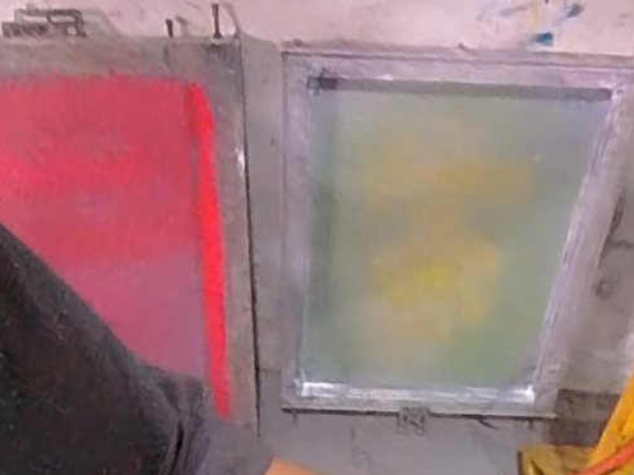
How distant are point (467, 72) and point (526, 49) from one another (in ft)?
0.248

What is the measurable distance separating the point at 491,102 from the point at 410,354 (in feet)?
1.550

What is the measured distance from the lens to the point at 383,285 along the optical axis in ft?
4.047

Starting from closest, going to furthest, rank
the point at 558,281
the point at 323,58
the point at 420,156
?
the point at 323,58
the point at 420,156
the point at 558,281

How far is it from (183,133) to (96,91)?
121 millimetres

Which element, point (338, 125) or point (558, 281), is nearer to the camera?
point (338, 125)

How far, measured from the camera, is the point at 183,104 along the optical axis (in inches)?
41.99

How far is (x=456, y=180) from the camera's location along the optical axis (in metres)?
1.111

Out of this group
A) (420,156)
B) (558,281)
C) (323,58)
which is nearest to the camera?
(323,58)

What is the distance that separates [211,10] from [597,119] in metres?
0.498

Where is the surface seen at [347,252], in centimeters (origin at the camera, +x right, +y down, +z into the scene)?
(4.5, 2.2, 119.9)

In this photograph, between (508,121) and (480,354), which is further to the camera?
(480,354)

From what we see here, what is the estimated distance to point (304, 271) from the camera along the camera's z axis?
121.9 centimetres

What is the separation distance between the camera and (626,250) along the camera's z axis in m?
1.223

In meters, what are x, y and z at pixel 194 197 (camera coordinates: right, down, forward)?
(-0.168, -0.055, 1.127)

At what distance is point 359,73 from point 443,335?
48.3cm

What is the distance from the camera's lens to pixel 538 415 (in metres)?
1.390

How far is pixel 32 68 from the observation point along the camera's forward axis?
1051mm

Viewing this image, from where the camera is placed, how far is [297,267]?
1.215 meters

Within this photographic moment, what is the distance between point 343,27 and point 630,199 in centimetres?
47.6

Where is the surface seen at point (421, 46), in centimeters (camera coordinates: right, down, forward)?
(12.9, -23.4, 100.2)

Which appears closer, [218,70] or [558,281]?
[218,70]

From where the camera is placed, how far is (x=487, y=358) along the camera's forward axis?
1.312 metres
